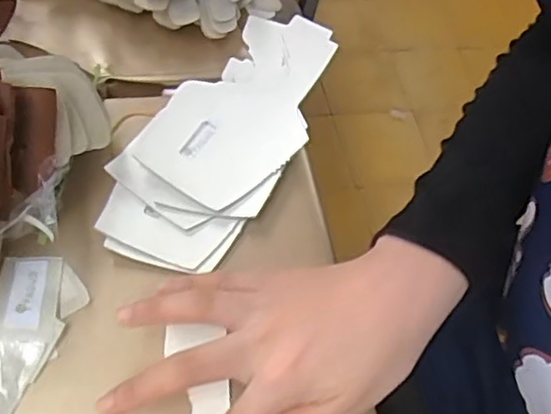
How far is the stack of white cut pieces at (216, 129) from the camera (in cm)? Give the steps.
Opposite edges: (315, 22), (128, 258)
Physical span ~ 21.3 cm
Span in the image = sqrt((315 - 128)**2 + (258 - 22)**2) = 301 px
Focal length ~ 630 px
Distance from the camera = focal length * physical span / span in the image = 630 * 21.3 / 301 = 44.6 cm
